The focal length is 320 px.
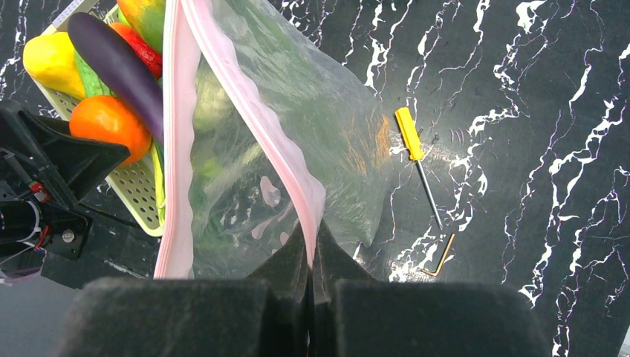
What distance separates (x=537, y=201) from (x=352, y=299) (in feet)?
1.481

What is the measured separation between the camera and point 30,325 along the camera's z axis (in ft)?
1.637

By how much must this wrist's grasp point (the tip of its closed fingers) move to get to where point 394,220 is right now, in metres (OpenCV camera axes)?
(0.112, 0.033, 0.274)

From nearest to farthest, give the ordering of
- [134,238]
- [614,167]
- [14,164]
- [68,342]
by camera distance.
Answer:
[68,342] → [14,164] → [614,167] → [134,238]

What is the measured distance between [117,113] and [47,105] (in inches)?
9.63

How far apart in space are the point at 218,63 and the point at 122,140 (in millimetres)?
321

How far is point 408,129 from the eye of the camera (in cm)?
40.6

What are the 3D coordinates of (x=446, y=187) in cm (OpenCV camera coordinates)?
(16.8, 0.8, 41.4)

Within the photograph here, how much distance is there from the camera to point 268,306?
3.4cm

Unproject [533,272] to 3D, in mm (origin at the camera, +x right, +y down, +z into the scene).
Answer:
(273, 114, 400)

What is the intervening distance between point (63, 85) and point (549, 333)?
0.675 meters

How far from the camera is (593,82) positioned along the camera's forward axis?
0.390 metres

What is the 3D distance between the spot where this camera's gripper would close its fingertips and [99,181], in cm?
27.5

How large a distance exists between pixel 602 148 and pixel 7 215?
2.532ft

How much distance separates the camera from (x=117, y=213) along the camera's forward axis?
1.595 ft

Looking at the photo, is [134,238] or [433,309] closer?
[433,309]

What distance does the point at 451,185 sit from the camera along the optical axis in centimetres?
41.3

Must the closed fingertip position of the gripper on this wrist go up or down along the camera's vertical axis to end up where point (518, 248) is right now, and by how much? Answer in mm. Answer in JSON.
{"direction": "down", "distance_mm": 67}

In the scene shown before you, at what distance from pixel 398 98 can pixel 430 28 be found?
99 millimetres

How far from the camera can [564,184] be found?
0.395m

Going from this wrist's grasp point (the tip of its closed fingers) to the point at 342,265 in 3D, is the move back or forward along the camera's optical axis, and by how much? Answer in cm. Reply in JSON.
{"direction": "back", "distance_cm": 5.9}

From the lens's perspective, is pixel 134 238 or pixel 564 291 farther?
pixel 134 238

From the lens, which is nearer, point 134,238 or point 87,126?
point 87,126

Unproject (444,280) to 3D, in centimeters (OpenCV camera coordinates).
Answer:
(16.7, 12.7, 41.5)

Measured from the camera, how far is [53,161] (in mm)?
277

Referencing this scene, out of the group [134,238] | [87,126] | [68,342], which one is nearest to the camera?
[68,342]

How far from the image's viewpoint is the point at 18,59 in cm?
50.0
